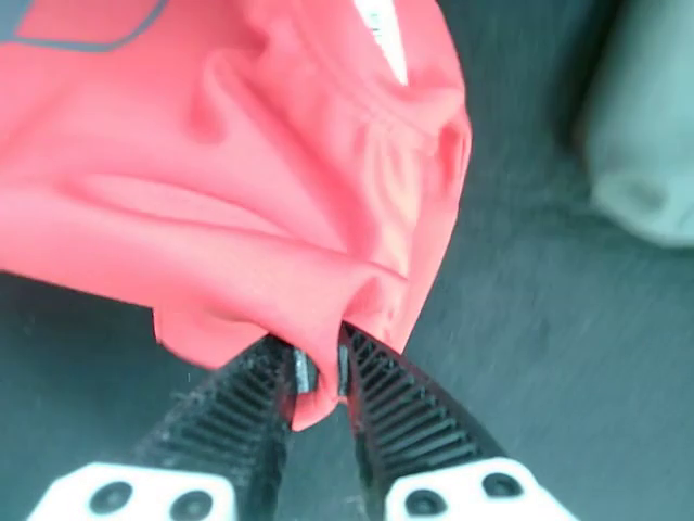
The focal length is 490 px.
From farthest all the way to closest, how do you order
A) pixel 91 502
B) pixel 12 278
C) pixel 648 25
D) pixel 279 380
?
pixel 12 278 > pixel 648 25 > pixel 279 380 > pixel 91 502

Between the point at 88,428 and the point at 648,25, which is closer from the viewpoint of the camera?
the point at 648,25

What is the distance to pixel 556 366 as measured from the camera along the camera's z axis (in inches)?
9.34

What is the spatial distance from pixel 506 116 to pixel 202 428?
0.159m

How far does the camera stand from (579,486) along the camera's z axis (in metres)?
0.268

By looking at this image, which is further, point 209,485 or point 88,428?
point 88,428

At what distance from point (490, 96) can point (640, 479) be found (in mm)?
222

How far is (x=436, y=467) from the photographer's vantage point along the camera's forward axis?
0.271ft

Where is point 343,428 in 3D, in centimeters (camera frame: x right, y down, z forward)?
(-0.8, 8.6, 25.3)

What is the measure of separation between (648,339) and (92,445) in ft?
0.931

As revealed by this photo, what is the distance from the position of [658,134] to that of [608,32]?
0.046m

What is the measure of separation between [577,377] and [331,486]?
0.142 meters

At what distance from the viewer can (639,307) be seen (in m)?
0.224

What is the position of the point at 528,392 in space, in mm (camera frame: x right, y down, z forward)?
(84, 65, 243)

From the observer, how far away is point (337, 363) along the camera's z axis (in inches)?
4.87

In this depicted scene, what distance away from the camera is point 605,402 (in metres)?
0.245

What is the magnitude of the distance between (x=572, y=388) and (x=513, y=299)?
0.197ft

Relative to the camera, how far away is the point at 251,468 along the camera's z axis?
83 millimetres

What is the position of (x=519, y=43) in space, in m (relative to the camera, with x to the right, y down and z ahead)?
(0.059, -0.080, 0.181)

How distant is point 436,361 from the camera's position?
0.777ft

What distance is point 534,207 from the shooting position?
0.674 feet

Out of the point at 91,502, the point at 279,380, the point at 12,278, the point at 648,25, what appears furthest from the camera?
the point at 12,278

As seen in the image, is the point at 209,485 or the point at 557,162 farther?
the point at 557,162
